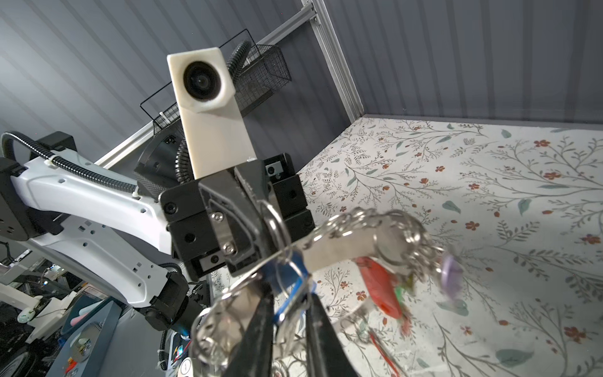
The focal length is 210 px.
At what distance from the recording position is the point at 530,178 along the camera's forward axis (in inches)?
13.08

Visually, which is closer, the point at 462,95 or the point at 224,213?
the point at 224,213

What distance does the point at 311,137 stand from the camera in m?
0.82

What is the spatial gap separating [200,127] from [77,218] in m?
0.32

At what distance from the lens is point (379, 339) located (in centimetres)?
29.0

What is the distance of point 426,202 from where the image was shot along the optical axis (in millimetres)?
401

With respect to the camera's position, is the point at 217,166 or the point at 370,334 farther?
the point at 370,334

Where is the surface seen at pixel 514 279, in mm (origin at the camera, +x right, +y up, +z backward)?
(277, -111, -260)

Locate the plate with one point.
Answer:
(339, 244)

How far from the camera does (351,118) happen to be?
858 mm

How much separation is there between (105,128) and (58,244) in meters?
0.39

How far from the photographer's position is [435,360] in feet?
0.81

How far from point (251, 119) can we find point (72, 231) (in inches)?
20.45

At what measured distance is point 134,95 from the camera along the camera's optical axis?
1.896ft

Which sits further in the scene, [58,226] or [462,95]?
[462,95]

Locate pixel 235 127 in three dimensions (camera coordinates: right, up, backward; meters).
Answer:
(-0.041, 0.039, -0.157)

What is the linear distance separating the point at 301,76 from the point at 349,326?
700mm

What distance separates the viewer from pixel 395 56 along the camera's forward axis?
580 mm
